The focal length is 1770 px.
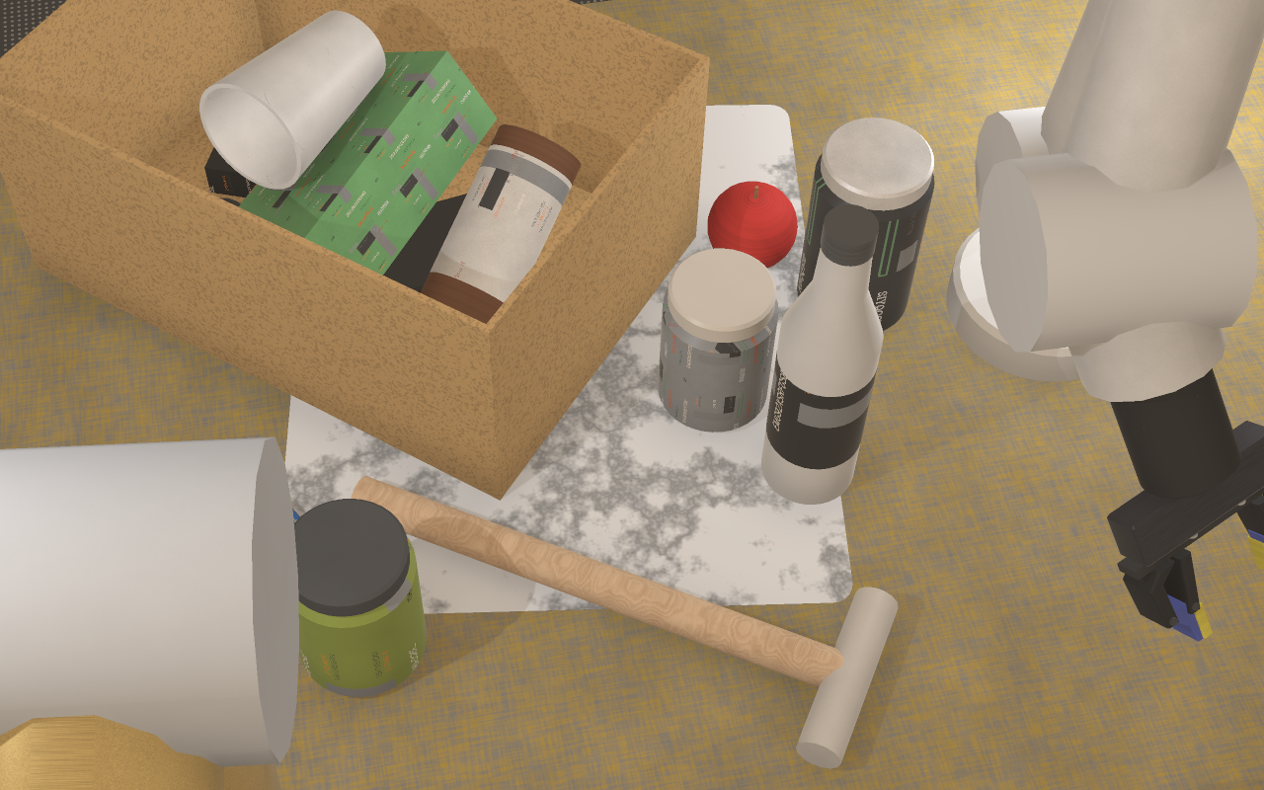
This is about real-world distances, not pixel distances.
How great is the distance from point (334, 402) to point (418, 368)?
0.364ft

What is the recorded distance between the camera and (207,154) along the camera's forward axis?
128.9 cm

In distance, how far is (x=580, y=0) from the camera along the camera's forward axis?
2.441 m

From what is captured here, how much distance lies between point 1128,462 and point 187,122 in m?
0.714

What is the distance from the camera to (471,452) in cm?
109.3

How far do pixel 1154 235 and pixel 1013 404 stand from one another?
0.345 m

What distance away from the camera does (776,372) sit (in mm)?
1052

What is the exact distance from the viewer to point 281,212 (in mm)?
1120

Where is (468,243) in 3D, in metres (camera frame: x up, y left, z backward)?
(0.097, 0.105, -1.133)

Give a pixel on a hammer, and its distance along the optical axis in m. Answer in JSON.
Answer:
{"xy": [675, 611], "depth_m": 1.047}

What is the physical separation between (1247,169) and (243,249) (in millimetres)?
737

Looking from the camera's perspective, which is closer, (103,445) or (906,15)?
(103,445)

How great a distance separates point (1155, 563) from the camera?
0.935 m

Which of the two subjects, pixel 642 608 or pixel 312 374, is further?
pixel 312 374

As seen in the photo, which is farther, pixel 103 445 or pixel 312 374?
pixel 312 374

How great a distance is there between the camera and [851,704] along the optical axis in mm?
1013

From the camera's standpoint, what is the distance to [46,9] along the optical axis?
2406 mm

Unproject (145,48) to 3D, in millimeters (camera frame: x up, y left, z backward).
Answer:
(240, 337, -1224)
